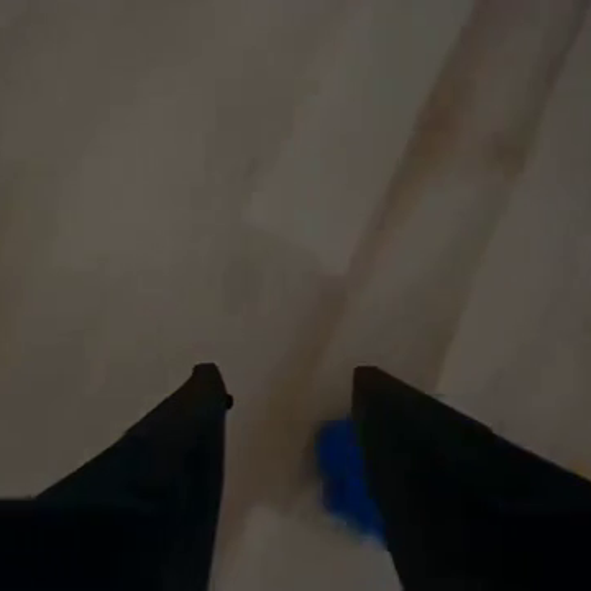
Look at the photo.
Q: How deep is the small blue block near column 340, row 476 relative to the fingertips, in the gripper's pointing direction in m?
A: 0.043 m in the pointing direction.
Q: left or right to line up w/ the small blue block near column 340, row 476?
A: I'd say right.
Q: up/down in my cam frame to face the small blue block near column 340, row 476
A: Down, toward the small blue block near column 340, row 476.
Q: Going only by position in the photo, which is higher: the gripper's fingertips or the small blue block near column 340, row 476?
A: In the photo, the gripper's fingertips appear higher than the small blue block near column 340, row 476.
